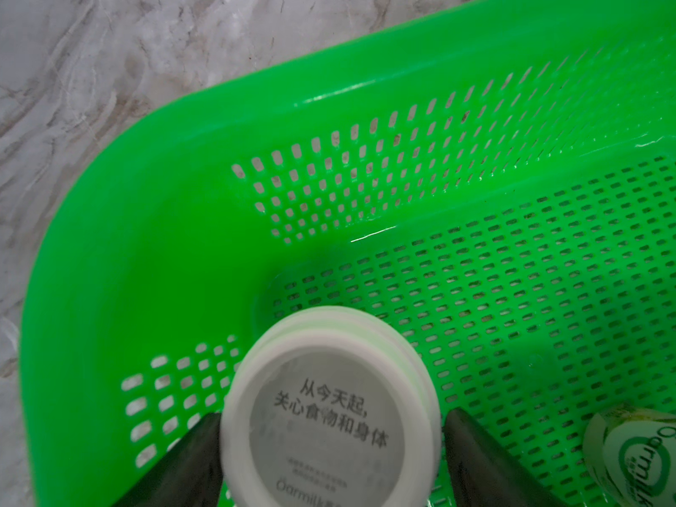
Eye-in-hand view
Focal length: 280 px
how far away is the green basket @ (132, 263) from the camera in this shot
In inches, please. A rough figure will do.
approx. 4 inches
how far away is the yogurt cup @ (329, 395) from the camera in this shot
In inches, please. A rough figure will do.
approx. 3 inches
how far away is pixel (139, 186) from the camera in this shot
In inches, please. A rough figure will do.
approx. 3 inches
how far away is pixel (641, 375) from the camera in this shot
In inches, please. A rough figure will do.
approx. 6 inches
